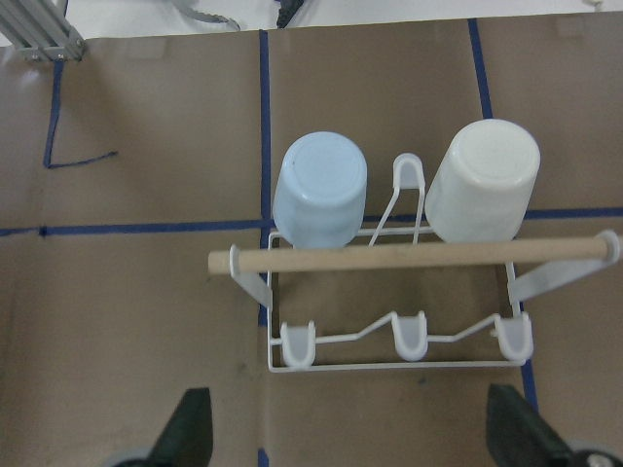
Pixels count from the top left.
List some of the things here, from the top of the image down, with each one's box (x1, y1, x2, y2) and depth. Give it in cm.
white cup: [425, 119, 540, 242]; 30.3 cm
white cup: [273, 131, 367, 248]; 29.1 cm
white cup rack: [209, 154, 621, 373]; 42.4 cm
wooden rod: [208, 237, 607, 274]; 26.5 cm

